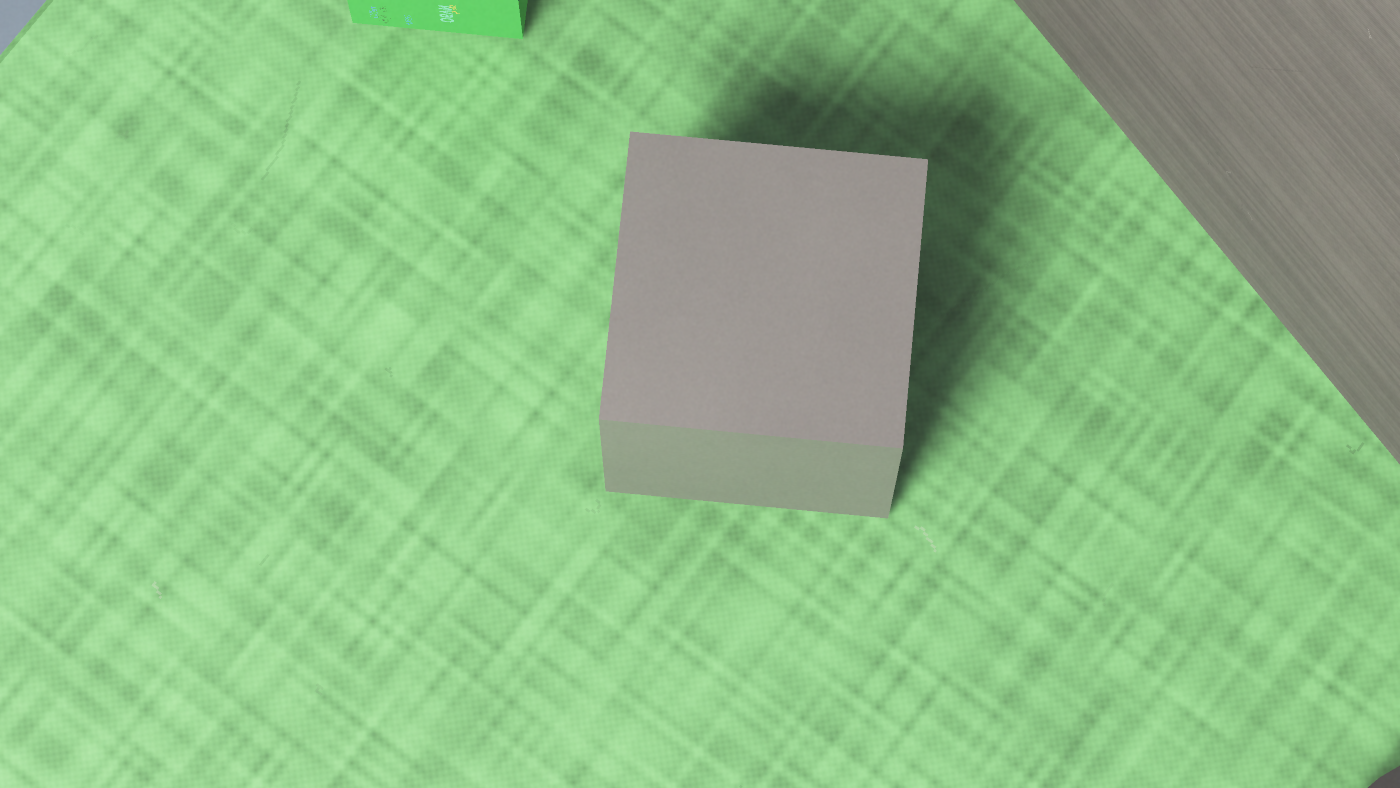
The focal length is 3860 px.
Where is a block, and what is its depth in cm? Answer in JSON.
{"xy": [761, 324], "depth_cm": 74.8}
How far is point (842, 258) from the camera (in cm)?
75.2
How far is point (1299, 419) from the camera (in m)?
0.804
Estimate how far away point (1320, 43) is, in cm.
69.0
